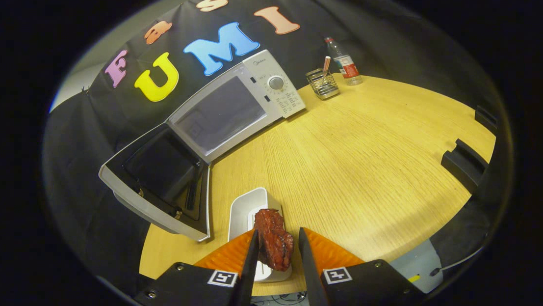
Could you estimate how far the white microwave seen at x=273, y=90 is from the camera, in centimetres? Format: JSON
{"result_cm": 39.9}
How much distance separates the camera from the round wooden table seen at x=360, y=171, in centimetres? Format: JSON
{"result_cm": 20.7}
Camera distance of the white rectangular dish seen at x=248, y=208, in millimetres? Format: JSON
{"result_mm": 244}
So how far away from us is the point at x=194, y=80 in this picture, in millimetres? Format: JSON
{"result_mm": 719}
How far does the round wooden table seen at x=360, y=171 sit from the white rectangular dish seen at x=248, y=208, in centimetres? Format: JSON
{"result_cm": 18.6}
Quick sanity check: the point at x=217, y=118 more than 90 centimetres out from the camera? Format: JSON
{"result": false}
